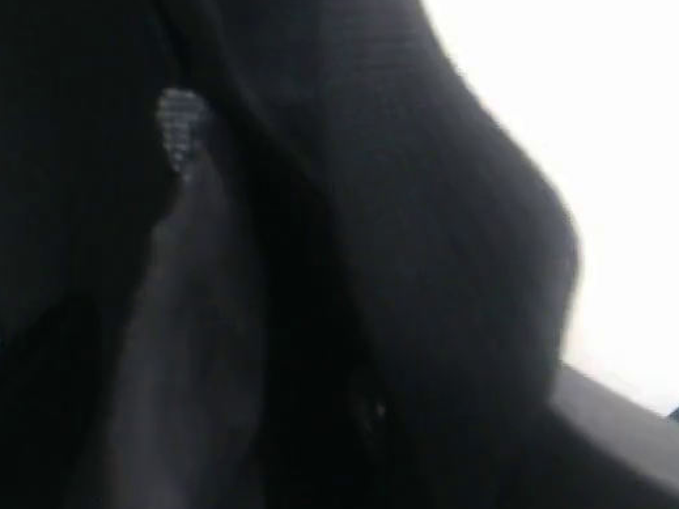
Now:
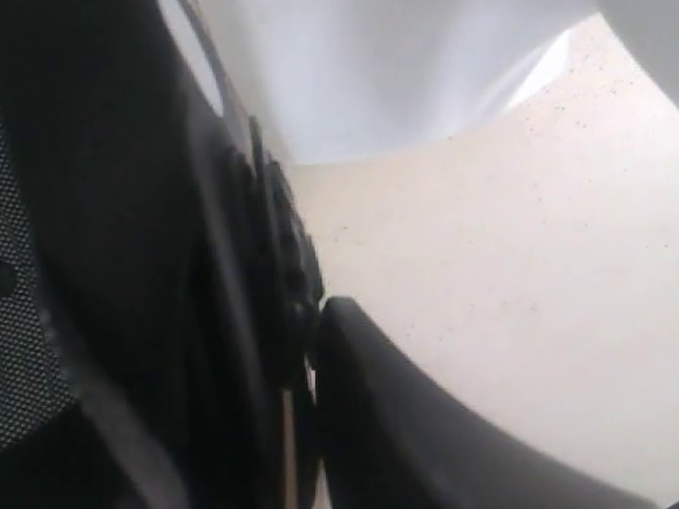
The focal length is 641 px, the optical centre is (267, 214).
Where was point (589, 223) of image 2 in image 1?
out of view
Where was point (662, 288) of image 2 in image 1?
out of view
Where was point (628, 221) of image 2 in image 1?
out of view
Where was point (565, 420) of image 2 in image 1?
out of view
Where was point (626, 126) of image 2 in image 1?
out of view
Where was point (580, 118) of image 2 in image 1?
out of view
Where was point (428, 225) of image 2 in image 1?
out of view
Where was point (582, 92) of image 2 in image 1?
out of view
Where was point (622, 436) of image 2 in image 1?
out of view
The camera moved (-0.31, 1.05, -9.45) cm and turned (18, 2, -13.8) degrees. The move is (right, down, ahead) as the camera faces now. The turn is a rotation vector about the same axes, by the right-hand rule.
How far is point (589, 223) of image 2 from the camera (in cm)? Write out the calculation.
Same point in image 1: out of view, so can't triangulate
Estimated depth: about 35.5 cm
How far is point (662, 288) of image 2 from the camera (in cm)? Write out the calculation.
Same point in image 1: out of view, so can't triangulate
Estimated depth: about 36.2 cm
